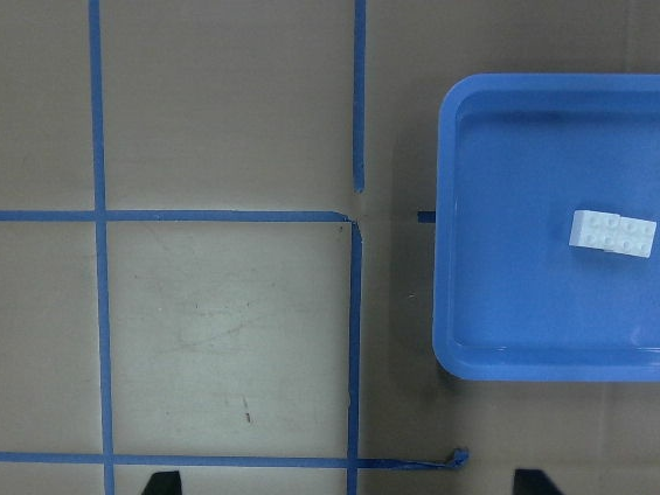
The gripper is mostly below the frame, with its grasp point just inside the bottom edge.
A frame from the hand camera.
How far forward is the blue tray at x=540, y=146, measured from the fingertips along where the gripper points? Answer in a sentence.
Depth-wise, along the approach, the blue tray lies in front of the fingers by 35.2 centimeters.
Where does the blue tray sit laterally compared with the fingertips? Answer in a sentence.
For the fingers to line up with the blue tray, the hand should shift 19.6 centimeters right.
